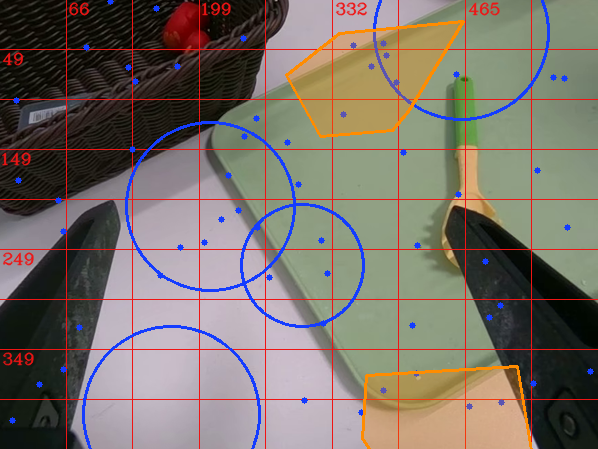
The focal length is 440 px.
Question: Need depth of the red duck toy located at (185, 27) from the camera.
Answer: Around 37.9 centimetres.

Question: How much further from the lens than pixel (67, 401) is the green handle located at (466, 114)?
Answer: Around 27.1 centimetres.

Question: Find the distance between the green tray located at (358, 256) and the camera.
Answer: Around 31.2 centimetres.

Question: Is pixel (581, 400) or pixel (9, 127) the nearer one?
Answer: Pixel (581, 400).

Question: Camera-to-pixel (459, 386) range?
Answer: Around 26.1 centimetres.

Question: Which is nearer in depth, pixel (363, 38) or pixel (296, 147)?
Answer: Pixel (296, 147).

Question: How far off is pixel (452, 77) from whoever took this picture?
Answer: Around 38.9 centimetres.

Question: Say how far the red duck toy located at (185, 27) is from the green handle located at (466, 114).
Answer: Around 24.3 centimetres.

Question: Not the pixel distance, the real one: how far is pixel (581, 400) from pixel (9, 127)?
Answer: Around 46.0 centimetres.

